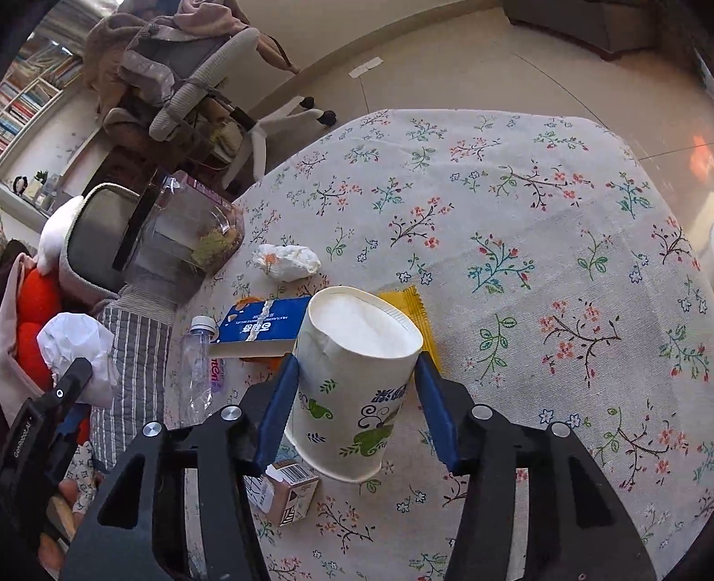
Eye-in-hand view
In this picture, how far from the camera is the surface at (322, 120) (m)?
Approximately 0.865 metres.
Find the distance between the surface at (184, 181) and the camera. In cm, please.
That's 31.0 centimetres.
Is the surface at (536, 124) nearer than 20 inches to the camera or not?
yes
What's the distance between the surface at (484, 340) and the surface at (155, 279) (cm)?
About 44.8 centimetres.
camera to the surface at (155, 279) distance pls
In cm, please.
Estimated at 35.8 centimetres.
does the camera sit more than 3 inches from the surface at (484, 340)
yes
